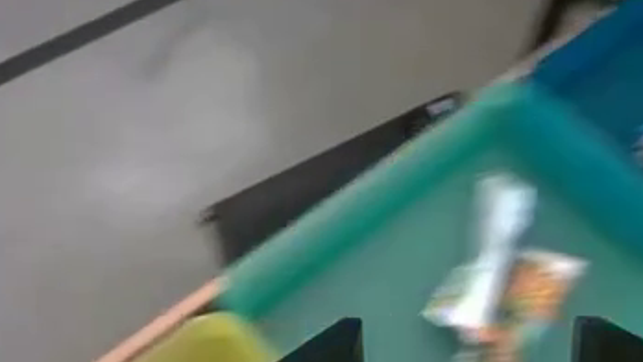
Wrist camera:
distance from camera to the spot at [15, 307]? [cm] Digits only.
123.3
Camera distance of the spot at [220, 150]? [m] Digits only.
1.489
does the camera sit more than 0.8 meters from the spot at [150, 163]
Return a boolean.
true
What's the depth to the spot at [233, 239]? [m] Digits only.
0.816
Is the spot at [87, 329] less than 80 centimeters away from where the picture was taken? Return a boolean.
false
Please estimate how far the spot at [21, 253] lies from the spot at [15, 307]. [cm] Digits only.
12.4
